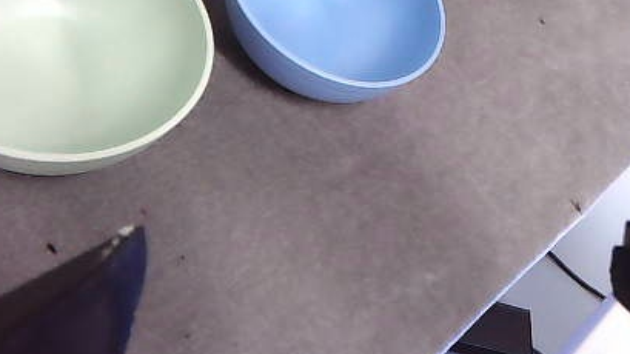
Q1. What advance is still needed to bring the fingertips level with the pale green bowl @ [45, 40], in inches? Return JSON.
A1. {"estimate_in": 9.2}

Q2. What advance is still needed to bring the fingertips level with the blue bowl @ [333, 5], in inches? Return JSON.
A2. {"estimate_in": 13.4}

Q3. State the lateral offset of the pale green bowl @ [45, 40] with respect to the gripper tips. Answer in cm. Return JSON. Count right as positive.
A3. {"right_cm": -17.3}

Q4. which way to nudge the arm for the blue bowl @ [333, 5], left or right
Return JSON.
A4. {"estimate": "left"}

